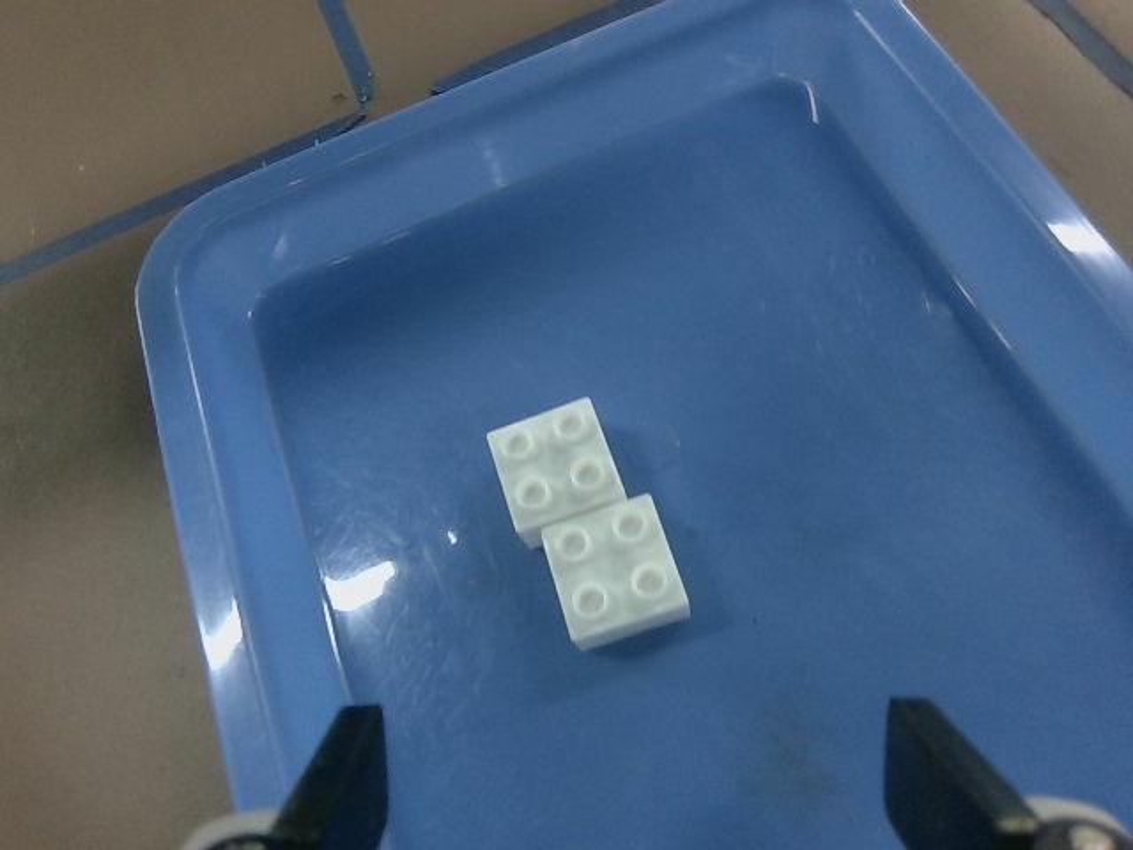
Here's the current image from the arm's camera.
Can you see whether the blue tray or the block at (620, 585) is farther from the camera?
Answer:
That would be the blue tray.
0.6 in of clearance, enough for the block at (620, 585)? Answer yes or no.
Answer:
No
